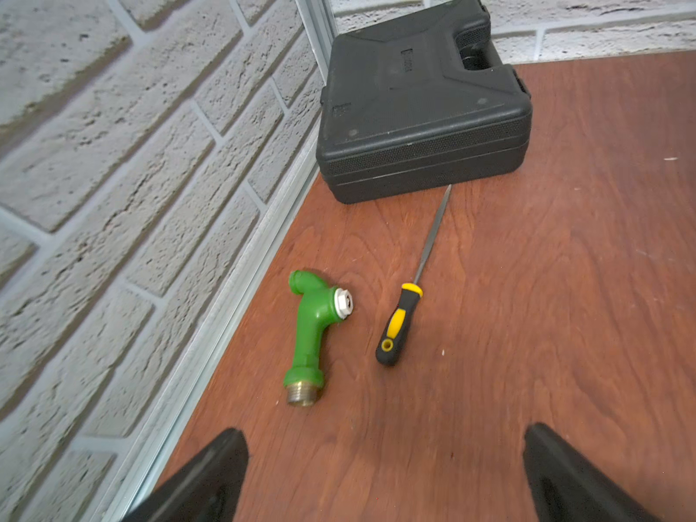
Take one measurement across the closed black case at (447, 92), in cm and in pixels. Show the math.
Real size ≈ 18.2 cm
Endpoints: (321, 118), (520, 78)
Apparent size = √((520 − 321)² + (118 − 78)²) = 203 px
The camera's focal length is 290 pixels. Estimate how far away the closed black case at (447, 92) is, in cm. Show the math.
Distance from the camera = focal length × real size / apparent size = 290 × 18.2 / 203 = 26.0 cm
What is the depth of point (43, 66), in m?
0.19
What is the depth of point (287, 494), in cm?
19.2
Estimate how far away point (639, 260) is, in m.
0.22
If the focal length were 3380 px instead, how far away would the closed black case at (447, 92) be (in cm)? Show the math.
Distance from the camera = focal length × real size / apparent size = 3380 × 18.2 / 203 = 303.0 cm
